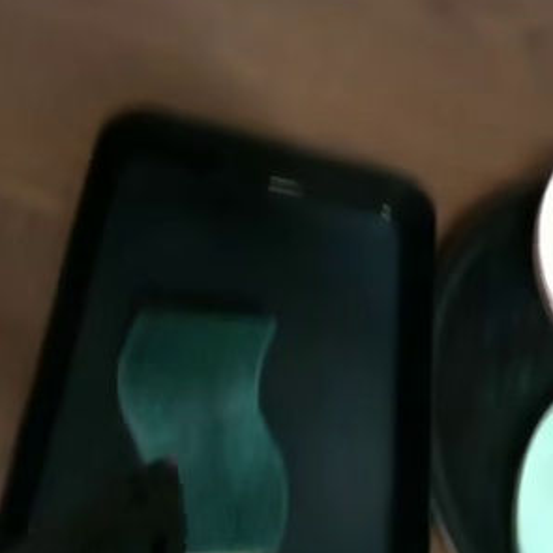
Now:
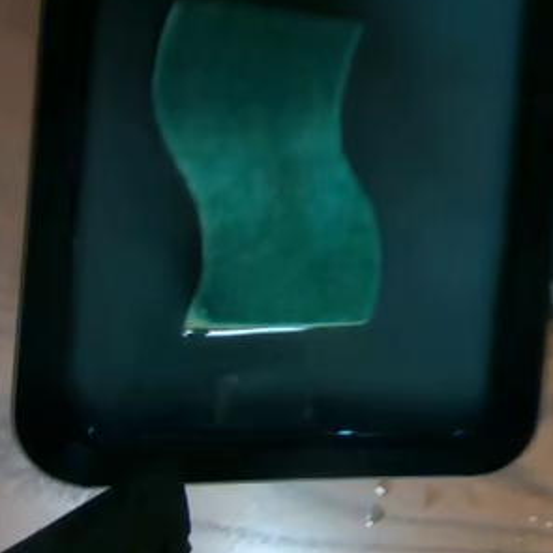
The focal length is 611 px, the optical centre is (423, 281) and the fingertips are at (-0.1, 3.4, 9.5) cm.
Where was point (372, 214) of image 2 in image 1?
[281, 460]
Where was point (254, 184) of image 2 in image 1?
[190, 441]
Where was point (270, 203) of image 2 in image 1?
[201, 455]
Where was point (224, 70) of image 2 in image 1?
[172, 356]
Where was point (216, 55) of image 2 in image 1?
[168, 346]
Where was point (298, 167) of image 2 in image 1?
[225, 425]
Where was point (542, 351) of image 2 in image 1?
out of view
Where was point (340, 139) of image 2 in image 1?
[258, 402]
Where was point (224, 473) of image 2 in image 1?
out of view
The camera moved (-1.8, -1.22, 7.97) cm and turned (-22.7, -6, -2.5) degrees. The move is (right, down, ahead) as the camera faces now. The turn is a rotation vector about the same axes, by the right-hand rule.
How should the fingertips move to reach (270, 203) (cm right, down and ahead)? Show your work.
Match in image 1: (201, 455)
Lens distortion: small
Corrected for the turn = (201, 455) rotated by (22.7, 6, 2.5) degrees = (275, 199)
Parallax in x = 275 − 270 = 5 px, too small to triangulate
Estimated depth ≈ 22.0 cm
Right of the camera = (x − centre x) × depth ÷ focal length = (270 − 423) × 22.0 ÷ 611 = -5.5 cm
Down from the camera = (y − centre y) × depth ÷ focal length = (203 − 281) × 22.0 ÷ 611 = -2.8 cm
Offset = (right, down, depth) − fingertips = (-5.5, -2.8, 22.0) − (-0.1, 3.4, 9.5) = (-5.4, -6.2, 12.5) cm
If I closed now, would that point be between the fingertips? no
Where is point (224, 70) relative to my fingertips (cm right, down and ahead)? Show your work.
Match in image 1: (172, 356)
Lens distortion: small
Corrected for the turn = (172, 356) rotated by (22.7, 6, 2.5) degrees = (240, 101)
Parallax in y = 101 − 70 = 31 px
Pixels from centre = 101 − 281 = -180 px
Depth = (focal length × move down − pixels from centre × move ahead) ÷ parallax = (611 × (-1.22) − (-180) × 7.97) ÷ 31 = (-745.42 − (-1434.6)) ÷ 31 = 689.18 ÷ 31 = 22.2 cm
Right of the camera = (x − centre x) × depth ÷ focal length = (224 − 423) × 22.2 ÷ 611 = -7.2 cm
Down from the camera = (y − centre y) × depth ÷ focal length = (70 − 281) × 22.2 ÷ 611 = -7.7 cm
Offset = (right, down, depth) − fingertips = (-7.2, -7.7, 22.2) − (-0.1, 3.4, 9.5) = (-7.1, -11.1, 12.7) cm
If I closed now, would that point be between the fingertips? no
